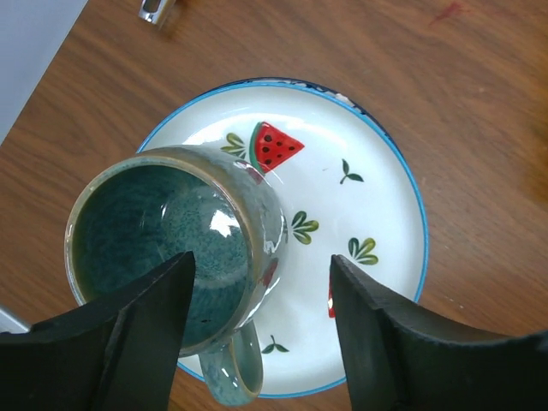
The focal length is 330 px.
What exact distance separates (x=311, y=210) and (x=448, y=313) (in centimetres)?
14.6

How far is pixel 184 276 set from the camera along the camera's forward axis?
0.439 feet

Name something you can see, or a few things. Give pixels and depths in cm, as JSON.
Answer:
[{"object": "dark teal mug", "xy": [163, 231], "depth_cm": 20.5}]

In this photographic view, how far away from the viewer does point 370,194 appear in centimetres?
21.3

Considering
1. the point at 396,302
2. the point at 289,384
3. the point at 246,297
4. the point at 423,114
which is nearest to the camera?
the point at 396,302

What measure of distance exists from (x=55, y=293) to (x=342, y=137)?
27.2 centimetres

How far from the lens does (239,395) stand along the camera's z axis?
0.537ft

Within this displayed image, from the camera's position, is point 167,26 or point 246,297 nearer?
point 246,297

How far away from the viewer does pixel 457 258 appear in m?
0.258

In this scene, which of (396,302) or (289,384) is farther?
(289,384)

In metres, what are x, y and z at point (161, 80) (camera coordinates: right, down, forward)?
(-0.093, -0.101, 0.262)

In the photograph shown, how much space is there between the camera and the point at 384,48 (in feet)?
0.816

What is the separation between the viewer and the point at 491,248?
256 mm

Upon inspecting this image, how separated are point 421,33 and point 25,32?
304 millimetres

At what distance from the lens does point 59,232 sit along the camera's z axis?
0.280m

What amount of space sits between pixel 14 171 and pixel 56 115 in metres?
0.061

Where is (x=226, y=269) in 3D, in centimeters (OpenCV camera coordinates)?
(-3.3, 3.8, 20.8)

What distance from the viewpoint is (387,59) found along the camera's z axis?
0.249 m
